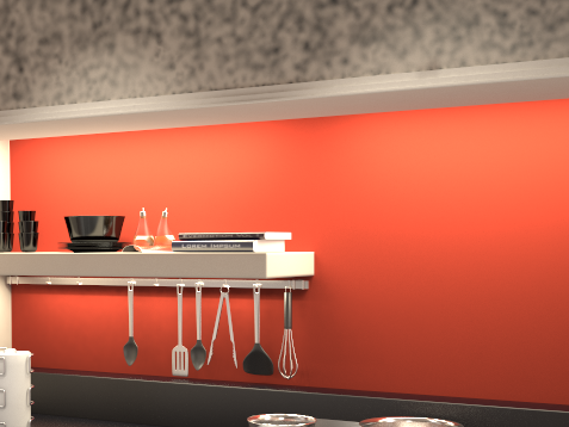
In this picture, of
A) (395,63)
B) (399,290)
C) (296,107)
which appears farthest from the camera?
(399,290)

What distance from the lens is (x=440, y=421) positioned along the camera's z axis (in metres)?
3.33

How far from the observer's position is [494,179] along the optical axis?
3.47m

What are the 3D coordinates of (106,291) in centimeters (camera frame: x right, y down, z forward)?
(-70, 31, 410)

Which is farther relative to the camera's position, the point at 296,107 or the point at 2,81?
the point at 2,81

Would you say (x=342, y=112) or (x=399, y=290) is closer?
(x=342, y=112)

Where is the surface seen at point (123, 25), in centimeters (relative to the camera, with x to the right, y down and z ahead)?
(-48, -56, 319)

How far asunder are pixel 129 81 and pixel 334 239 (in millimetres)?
955

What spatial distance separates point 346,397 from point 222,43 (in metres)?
1.25

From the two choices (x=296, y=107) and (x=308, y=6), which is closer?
(x=308, y=6)

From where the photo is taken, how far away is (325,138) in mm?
3721

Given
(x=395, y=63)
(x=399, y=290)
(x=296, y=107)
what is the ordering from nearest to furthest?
(x=395, y=63) < (x=296, y=107) < (x=399, y=290)

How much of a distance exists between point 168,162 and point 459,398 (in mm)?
1381

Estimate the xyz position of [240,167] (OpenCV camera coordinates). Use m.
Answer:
(-0.16, -0.17, 3.86)

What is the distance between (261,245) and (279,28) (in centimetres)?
82

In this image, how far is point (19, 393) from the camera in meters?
3.50

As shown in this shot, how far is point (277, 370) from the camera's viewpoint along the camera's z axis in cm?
377

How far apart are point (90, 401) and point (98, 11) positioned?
1528 mm

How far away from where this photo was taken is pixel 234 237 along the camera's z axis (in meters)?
3.53

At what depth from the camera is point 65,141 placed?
4.20 m

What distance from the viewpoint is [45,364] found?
422cm

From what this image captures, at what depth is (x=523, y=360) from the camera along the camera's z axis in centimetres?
341

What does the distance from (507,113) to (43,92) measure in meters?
1.46
